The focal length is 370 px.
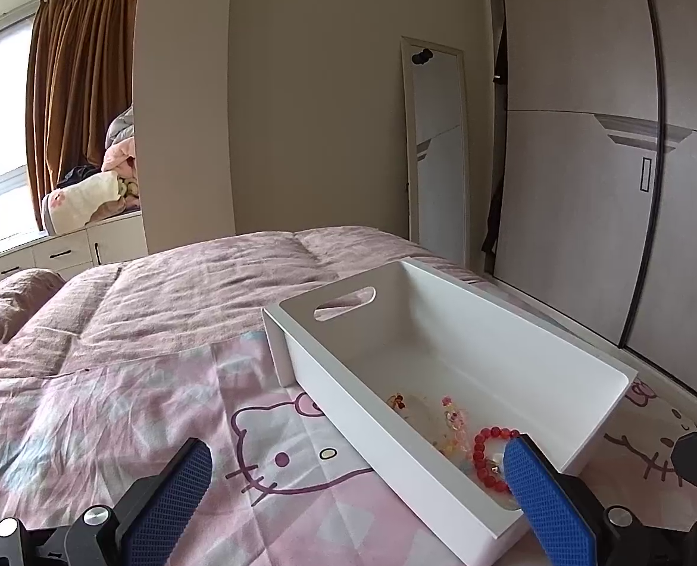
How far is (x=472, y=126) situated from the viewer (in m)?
1.797

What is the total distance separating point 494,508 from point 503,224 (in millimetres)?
1988

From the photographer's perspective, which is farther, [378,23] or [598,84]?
[378,23]

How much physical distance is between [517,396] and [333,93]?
1.552 meters

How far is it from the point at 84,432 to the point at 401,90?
1796 millimetres

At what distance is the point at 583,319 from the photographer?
4.801 ft

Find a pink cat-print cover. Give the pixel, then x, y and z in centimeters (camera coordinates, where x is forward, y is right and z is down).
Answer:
[167,447], at (29.2, -17.5, 15.0)

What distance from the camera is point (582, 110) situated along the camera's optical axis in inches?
50.07

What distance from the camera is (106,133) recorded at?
5.531 feet

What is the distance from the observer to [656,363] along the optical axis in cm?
110.2

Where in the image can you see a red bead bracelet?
(490, 456)

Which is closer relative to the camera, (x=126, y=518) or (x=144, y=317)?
(x=126, y=518)

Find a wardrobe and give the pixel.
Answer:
(677, 195)

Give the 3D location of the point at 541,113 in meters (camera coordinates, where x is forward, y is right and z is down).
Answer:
(1.495, 0.935, -0.875)

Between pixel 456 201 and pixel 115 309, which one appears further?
pixel 456 201

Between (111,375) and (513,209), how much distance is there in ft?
6.357

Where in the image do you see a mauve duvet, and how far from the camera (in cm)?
[160,297], 63.1 cm

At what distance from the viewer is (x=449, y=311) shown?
37.7 centimetres

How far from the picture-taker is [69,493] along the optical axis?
219 millimetres

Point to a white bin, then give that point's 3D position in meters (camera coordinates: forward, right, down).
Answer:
(540, 344), at (0.281, 0.165, 0.048)

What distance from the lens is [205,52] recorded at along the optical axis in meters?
1.158

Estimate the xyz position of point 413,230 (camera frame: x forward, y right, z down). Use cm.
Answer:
(177.0, 31.5, -26.4)
